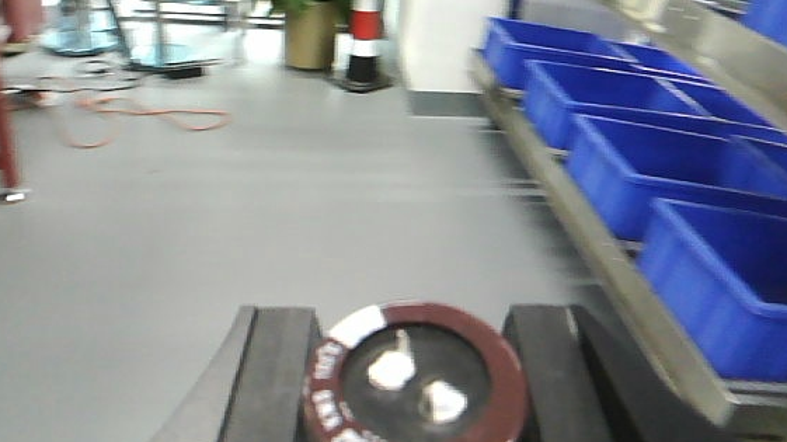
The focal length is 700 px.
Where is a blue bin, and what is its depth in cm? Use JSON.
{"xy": [730, 296], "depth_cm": 118.9}
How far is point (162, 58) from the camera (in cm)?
309.6
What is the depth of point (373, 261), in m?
1.932
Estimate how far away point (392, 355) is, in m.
0.102
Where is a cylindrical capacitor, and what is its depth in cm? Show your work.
Location: (415, 402)
Opposite edges: (305, 414), (526, 414)
Size in pixels = 526 − 305 = 221 px
Real size ≈ 3.0 cm
Distance from the camera = focal length × real size ÷ size in pixels = 700 × 3.0 ÷ 221 = 9.5 cm
